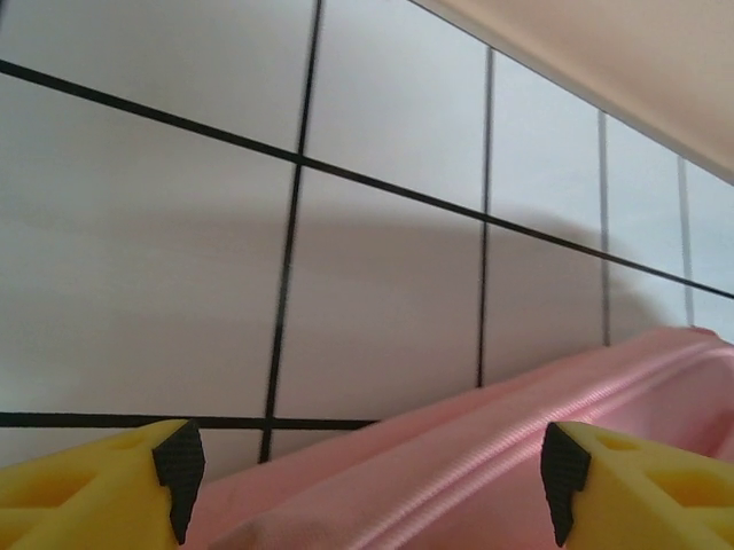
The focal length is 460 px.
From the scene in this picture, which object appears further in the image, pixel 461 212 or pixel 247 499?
pixel 461 212

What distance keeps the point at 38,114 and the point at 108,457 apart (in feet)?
0.38

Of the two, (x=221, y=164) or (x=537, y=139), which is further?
(x=537, y=139)

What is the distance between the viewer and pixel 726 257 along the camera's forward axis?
14.15 inches

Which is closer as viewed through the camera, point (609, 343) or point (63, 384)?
point (63, 384)

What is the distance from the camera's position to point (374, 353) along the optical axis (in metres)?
0.18

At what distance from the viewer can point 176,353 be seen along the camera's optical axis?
14.7 cm

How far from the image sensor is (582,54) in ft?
0.89

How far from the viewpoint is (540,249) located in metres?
0.25

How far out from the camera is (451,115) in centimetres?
22.4

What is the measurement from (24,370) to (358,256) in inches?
4.59

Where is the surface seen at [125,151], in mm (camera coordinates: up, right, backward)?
(41, -78, -147)

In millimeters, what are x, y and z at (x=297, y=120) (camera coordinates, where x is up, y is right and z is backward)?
(63, -27, -181)

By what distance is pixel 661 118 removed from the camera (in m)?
0.32

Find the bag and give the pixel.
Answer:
(516,435)

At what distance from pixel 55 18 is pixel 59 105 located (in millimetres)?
29

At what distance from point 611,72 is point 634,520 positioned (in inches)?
11.87

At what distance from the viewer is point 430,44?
0.731ft
